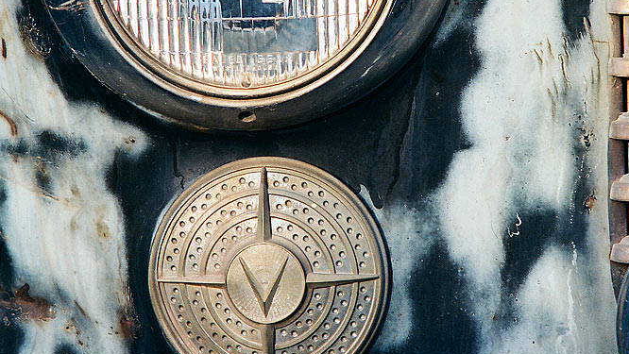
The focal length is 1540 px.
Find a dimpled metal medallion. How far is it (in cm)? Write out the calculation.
Location: (269, 277)
Edge pixels: (163, 216), (373, 337)
Size in pixels = √((373 − 163)² + (337 − 216)²) = 242 px
Real size ≈ 14.0 cm
Distance from the camera = focal length × real size ÷ size in pixels = 1540 × 14.0 ÷ 242 = 89.1 cm
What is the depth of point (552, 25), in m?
0.90
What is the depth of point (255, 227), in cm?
89.1
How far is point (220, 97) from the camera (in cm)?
87.1
